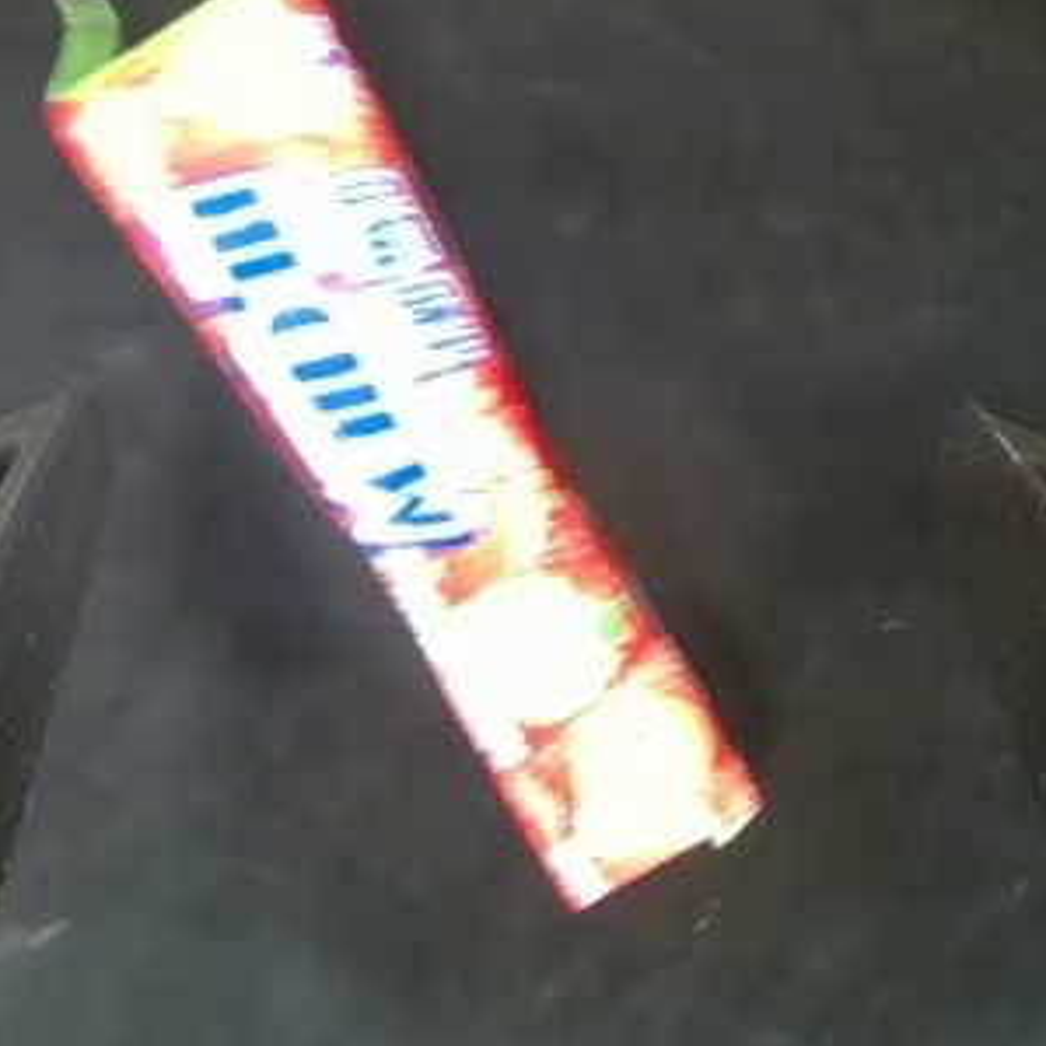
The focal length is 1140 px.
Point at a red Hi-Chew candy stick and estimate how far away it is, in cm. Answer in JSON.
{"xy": [218, 127], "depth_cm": 12.0}
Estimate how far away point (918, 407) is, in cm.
15.4
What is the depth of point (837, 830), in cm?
17.5
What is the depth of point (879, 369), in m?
0.15
